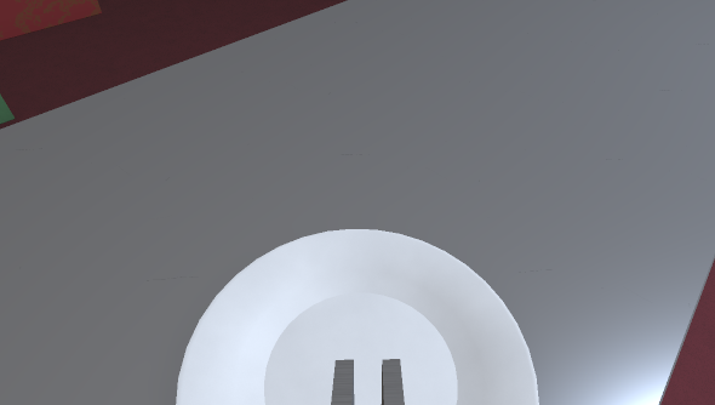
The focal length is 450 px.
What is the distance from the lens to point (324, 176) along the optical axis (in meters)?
0.447

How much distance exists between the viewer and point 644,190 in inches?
18.09

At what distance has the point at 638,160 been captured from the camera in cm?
49.5

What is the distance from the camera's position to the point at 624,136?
1.726 feet

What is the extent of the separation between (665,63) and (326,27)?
52.1cm

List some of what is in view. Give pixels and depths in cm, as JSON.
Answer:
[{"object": "plate", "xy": [365, 318], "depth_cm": 33.6}]

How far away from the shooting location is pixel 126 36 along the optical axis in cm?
194.2

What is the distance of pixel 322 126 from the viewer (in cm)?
50.2

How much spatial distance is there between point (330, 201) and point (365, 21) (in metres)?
0.383

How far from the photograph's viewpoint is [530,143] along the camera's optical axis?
1.654 feet

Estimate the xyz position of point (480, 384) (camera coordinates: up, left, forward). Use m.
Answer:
(-0.125, -0.085, 0.299)

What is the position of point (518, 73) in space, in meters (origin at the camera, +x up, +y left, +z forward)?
(0.179, -0.224, 0.613)

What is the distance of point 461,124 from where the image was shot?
522 mm
